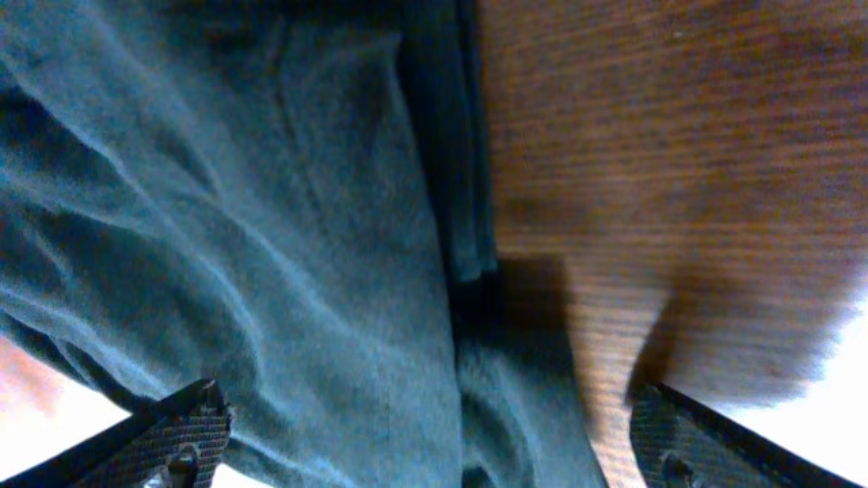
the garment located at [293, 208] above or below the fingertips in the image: Above.
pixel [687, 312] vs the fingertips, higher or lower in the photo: Higher.
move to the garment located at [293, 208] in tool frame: Left 3 cm / up 4 cm / forward 3 cm.
